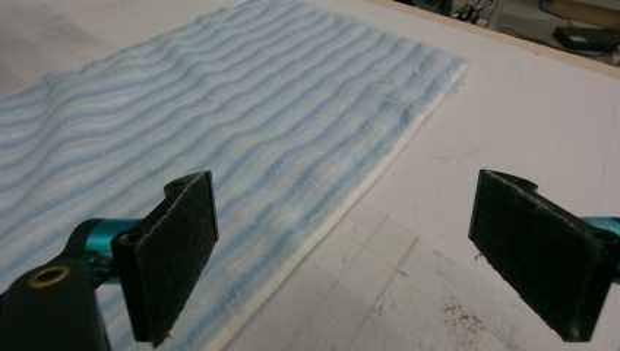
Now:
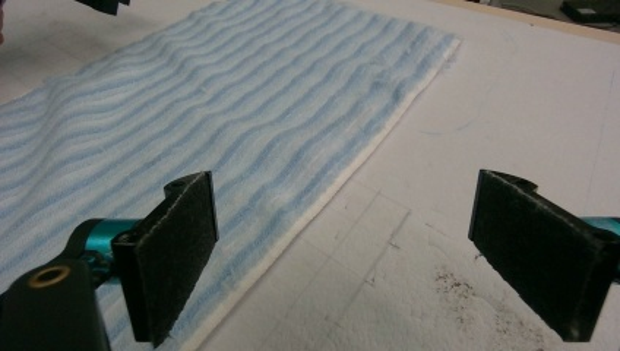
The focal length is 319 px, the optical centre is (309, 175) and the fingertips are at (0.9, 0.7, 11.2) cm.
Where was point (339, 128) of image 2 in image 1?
[348, 147]
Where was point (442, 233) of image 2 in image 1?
[450, 262]
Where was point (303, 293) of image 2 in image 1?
[309, 319]
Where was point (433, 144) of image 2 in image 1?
[441, 169]
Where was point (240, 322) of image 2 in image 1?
[244, 348]
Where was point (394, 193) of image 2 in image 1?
[402, 218]
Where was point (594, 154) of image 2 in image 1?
[598, 188]
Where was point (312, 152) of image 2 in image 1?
[321, 171]
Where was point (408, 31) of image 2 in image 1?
[417, 52]
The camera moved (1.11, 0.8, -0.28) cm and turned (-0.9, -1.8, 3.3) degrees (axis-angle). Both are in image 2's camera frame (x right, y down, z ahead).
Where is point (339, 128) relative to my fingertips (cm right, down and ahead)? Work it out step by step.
Match in image 1: (348, 147)
Lens distortion: small
Corrected for the turn = (348, 147) rotated by (0.9, 1.8, -3.3) degrees = (356, 139)
Shift in x = 356 - 339 = 17 px
Pixels from centre = 356 - 309 = 47 px
Depth = (focal length * move right - pixels from centre * move ahead) / shift = (319 * 1.11 - 47 * (-0.28)) / 17 = (354.09 - (-13.16)) / 17 = 367.25 / 17 = 21.6 cm
Right of the camera = (x - centre x) * depth / focal length = (339 - 309) * 21.6 / 319 = 2.0 cm
Down from the camera = (y - centre y) * depth / focal length = (128 - 175) * 21.6 / 319 = -3.2 cm
From the fingertips = (right, down, depth) - fingertips = (2.0, -3.2, 21.6) - (0.9, 0.7, 11.2) = (1.1, -3.9, 10.4) cm
Would the fingertips close on that exact spot? no
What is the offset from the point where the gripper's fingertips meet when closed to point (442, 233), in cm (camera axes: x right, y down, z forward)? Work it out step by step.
Match in image 1: (450, 262)
Lens distortion: small
Corrected for the turn = (450, 262) rotated by (0.9, 1.8, -3.3) degrees = (466, 249)
Shift in x = 466 - 442 = 24 px
Pixels from centre = 466 - 309 = 157 px
Depth = (focal length * move right - pixels from centre * move ahead) / shift = (319 * 1.11 - 157 * (-0.28)) / 24 = (354.09 - (-43.96)) / 24 = 398.05 / 24 = 16.6 cm
Right of the camera = (x - centre x) * depth / focal length = (442 - 309) * 16.6 / 319 = 6.9 cm
Down from the camera = (y - centre y) * depth / focal length = (233 - 175) * 16.6 / 319 = 3.0 cm
From the fingertips = (right, down, depth) - fingertips = (6.9, 3.0, 16.6) - (0.9, 0.7, 11.2) = (6.0, 2.3, 5.4) cm
Would the fingertips close on that exact spot? no
